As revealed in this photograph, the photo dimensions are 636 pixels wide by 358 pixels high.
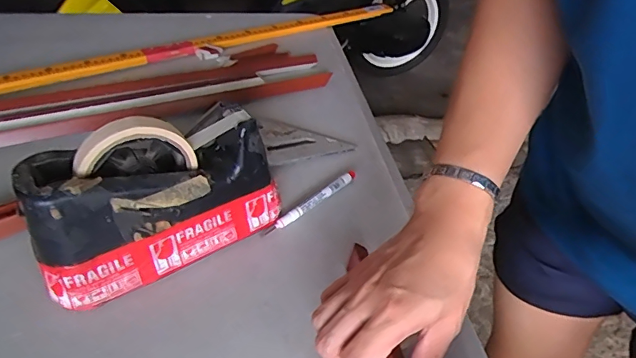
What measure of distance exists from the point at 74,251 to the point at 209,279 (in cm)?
11.0

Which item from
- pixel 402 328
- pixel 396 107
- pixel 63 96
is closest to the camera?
pixel 402 328

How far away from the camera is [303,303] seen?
1.271ft

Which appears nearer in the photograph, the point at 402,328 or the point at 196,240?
the point at 402,328

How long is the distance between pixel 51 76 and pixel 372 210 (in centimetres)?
47.2

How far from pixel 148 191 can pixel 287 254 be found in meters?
0.141

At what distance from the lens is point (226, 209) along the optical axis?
1.334 feet

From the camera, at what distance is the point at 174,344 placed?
0.354 m

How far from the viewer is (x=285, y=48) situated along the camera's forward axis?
0.730m

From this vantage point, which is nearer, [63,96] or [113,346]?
[113,346]

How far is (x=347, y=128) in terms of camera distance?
58.6 centimetres

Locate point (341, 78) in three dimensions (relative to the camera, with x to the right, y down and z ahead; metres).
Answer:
(0.034, -0.146, 0.678)

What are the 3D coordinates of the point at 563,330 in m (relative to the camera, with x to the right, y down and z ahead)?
(0.276, 0.170, 0.528)

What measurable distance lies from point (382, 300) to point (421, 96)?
2056mm

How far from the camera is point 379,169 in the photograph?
1.729 feet

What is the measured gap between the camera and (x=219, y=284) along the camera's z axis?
0.399 m

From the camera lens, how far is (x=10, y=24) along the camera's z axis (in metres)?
0.758

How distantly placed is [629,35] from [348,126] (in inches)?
14.98

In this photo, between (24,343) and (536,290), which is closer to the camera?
(24,343)

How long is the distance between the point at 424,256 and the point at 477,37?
172mm

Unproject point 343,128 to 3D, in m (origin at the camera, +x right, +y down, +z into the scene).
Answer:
(0.032, -0.063, 0.584)

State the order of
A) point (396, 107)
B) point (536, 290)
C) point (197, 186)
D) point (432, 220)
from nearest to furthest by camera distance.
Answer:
point (432, 220)
point (197, 186)
point (536, 290)
point (396, 107)

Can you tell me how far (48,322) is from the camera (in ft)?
1.186
